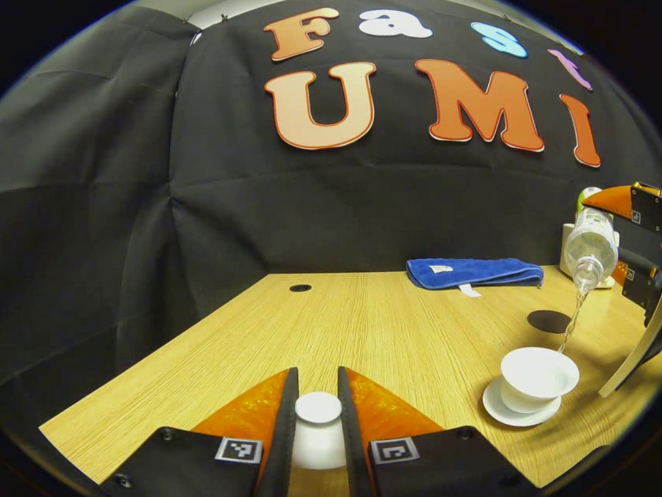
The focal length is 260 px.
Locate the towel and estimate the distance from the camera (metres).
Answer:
(473, 272), 0.545 metres

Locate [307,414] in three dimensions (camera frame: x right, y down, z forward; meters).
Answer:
(-0.009, 0.084, 0.091)

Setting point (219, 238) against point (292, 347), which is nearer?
point (292, 347)

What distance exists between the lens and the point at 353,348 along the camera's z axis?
0.331 meters

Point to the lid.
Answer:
[319, 432]

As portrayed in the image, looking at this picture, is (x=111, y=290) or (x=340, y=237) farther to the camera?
(x=340, y=237)

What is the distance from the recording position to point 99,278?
0.369 metres

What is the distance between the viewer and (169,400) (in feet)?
0.609

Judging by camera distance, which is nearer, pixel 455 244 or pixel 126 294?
pixel 126 294

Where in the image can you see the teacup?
(538,377)

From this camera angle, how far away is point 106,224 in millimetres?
394

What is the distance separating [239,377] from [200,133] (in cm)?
72.6

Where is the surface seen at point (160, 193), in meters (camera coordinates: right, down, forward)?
(-0.458, -0.182, 0.565)

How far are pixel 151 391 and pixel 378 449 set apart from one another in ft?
0.944

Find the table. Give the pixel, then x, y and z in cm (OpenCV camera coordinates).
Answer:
(378,325), at (8.1, 14.5, 40.1)

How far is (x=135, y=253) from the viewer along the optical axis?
1.568 feet

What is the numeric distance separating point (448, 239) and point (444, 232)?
0.025 m

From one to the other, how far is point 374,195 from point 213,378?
1.912 ft

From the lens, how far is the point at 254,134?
0.637 m

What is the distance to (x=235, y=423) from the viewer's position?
75mm

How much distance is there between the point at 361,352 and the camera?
31.8 cm
